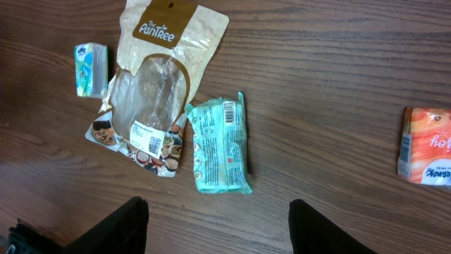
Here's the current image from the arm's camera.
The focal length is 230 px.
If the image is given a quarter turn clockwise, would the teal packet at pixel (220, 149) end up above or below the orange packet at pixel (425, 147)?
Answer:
above
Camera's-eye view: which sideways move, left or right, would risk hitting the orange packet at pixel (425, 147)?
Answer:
right
